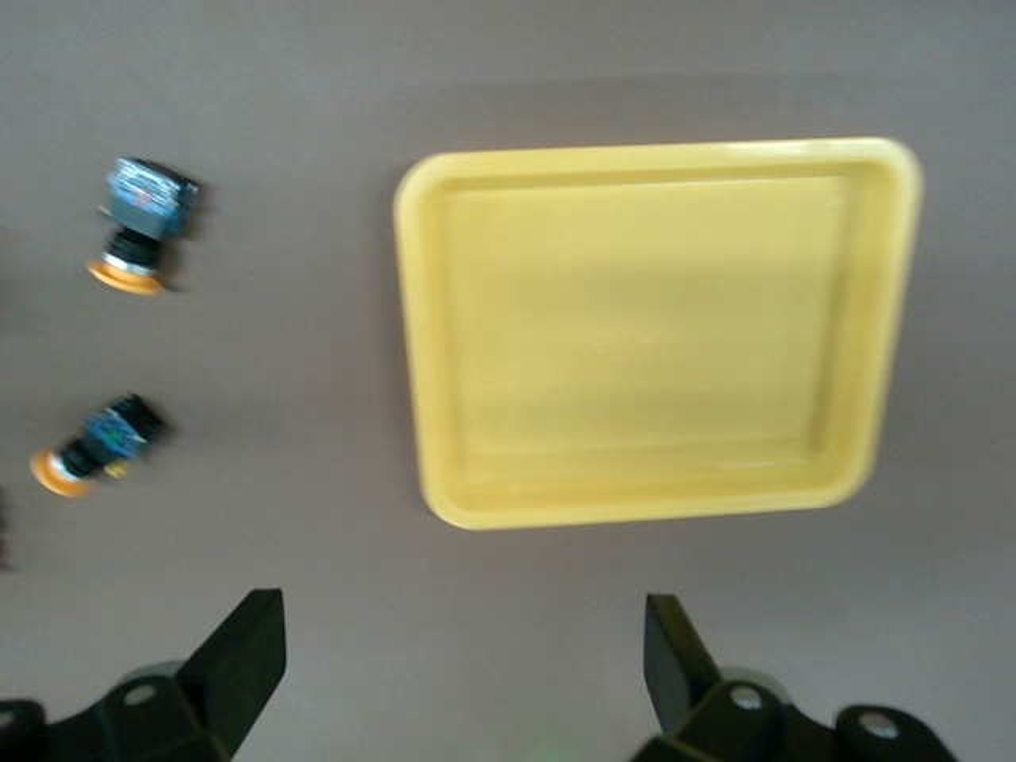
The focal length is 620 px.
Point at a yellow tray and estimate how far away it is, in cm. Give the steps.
Pixel: (651, 334)
Opposite edges: (407, 344), (898, 323)
Apparent span = √((898 - 407)² + (344 - 323)²) = 491 px
Physical span ≈ 33.9 cm
Distance = focal length × physical span / apparent span = 620 × 33.9 / 491 = 42.8 cm
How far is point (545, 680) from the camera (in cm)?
55.1
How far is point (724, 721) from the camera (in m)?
0.098
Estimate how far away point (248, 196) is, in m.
0.400
